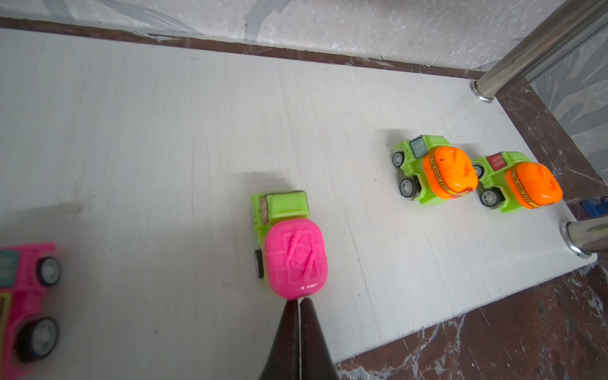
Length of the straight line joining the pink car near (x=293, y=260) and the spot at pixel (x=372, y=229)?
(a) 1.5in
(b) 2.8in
(b)
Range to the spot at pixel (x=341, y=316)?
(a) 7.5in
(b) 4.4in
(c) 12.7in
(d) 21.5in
(b)
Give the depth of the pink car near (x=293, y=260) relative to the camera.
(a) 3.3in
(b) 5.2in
(a)
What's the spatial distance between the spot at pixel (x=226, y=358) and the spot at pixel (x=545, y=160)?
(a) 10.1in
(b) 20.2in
(b)
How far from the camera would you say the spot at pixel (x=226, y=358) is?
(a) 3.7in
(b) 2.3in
(a)
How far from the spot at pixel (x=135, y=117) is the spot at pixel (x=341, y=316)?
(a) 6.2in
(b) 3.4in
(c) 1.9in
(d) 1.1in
(a)
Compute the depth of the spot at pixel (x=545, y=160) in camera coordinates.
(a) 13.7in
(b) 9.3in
(a)
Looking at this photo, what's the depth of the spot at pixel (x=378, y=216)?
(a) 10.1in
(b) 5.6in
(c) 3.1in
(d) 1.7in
(b)
